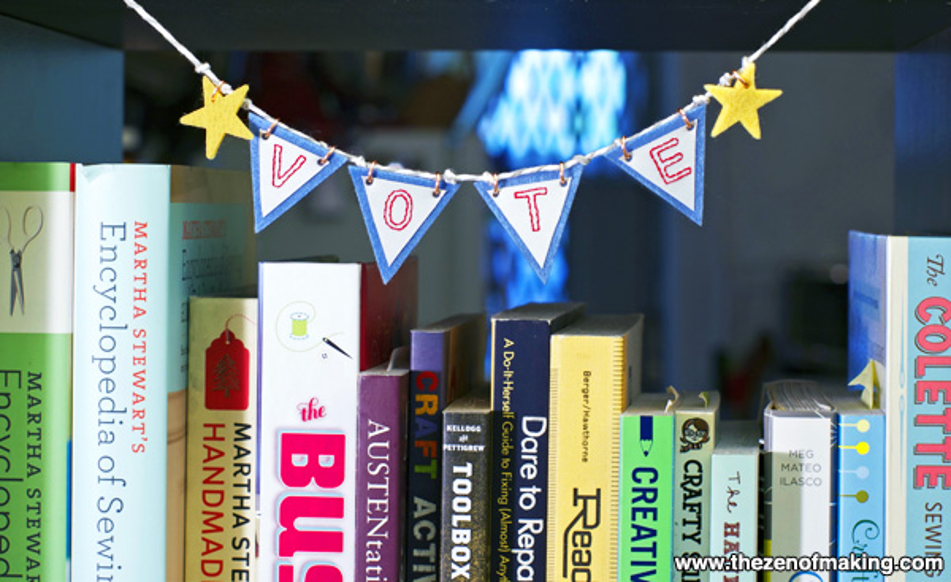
Operator: How wide is the yellow felt star at (219,116) where the fingers would close on it?
Robot: Roughly 1.0 in.
Operator: The yellow felt star at (219,116) is how far from the book spine at (883,348)?
Robot: Roughly 10.0 in.
